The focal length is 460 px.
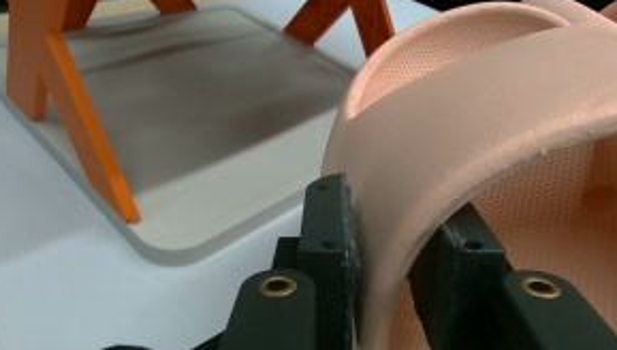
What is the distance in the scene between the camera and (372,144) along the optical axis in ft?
0.371

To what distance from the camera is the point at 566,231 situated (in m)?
0.175

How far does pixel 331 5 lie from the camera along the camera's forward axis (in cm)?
38.4

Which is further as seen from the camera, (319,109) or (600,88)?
(319,109)

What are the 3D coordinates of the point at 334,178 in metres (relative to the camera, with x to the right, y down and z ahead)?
(0.006, 0.001, 0.111)

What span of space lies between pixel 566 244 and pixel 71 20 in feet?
1.249

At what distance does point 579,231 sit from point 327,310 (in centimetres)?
14.0

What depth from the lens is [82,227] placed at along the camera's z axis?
237mm

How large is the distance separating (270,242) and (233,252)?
20mm

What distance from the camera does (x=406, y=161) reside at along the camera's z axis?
0.300ft

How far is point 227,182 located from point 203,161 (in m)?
0.023

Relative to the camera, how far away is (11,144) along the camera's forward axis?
281 mm

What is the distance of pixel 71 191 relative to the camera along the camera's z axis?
0.256 m

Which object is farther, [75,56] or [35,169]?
[75,56]

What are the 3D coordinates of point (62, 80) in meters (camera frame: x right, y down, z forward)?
(-0.109, -0.042, 0.213)

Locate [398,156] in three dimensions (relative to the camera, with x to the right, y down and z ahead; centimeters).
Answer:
(1.9, -0.4, 9.5)

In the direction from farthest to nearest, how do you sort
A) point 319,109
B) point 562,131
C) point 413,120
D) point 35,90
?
1. point 319,109
2. point 35,90
3. point 413,120
4. point 562,131

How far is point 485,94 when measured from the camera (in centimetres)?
8.9

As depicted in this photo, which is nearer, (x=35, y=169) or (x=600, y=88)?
(x=600, y=88)

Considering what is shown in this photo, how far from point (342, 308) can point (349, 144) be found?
0.062 metres

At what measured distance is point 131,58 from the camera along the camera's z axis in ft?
1.176

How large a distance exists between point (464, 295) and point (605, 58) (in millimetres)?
55

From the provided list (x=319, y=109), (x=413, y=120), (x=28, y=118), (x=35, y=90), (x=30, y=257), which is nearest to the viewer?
(x=413, y=120)
